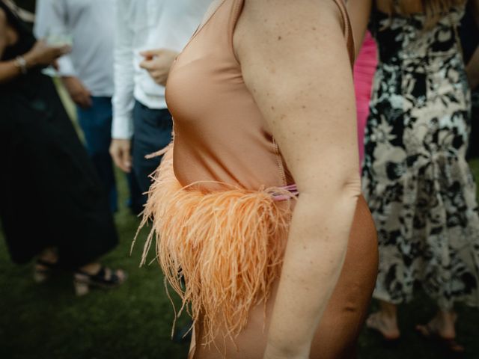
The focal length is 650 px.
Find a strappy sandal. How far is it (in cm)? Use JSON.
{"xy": [97, 280], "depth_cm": 272.2}
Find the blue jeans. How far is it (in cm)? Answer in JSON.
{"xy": [100, 149], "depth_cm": 322.4}
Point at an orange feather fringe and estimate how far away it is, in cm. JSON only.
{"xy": [216, 247], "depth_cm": 147.5}
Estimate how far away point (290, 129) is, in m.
1.344
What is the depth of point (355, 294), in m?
1.495
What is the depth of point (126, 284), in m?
2.748
